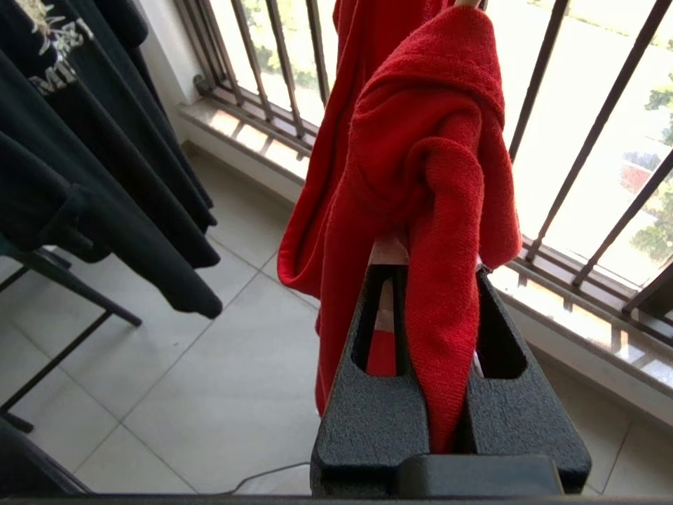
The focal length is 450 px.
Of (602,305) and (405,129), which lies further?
(602,305)

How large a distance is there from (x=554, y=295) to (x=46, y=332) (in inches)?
59.57

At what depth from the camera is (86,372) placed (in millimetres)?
1480

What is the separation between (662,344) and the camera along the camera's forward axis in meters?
0.928

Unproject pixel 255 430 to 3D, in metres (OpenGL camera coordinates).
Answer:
(-0.218, -0.494, -1.284)

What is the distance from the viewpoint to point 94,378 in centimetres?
146.4

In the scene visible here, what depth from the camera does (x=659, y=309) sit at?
0.927 meters

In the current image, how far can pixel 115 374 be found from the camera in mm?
1459

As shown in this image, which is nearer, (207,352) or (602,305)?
(602,305)

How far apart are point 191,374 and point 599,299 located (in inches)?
45.36

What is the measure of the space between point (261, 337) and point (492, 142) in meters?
1.377

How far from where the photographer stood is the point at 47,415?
1431 mm

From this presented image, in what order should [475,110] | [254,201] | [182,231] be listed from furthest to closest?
[254,201]
[182,231]
[475,110]

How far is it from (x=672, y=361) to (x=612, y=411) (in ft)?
0.943

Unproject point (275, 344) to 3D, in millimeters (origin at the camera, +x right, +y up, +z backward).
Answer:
(-176, -281, -1407)

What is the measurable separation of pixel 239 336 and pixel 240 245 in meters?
0.340

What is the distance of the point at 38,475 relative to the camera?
49.6 cm

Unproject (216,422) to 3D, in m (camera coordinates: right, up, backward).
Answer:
(-0.332, -0.480, -1.317)

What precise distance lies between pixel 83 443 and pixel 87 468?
0.240 feet

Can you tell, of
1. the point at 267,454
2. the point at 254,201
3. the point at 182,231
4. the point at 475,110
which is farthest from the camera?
the point at 254,201

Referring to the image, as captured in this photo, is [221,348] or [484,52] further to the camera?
[221,348]

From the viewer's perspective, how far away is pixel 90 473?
1.310 meters

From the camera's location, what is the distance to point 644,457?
1.090 m
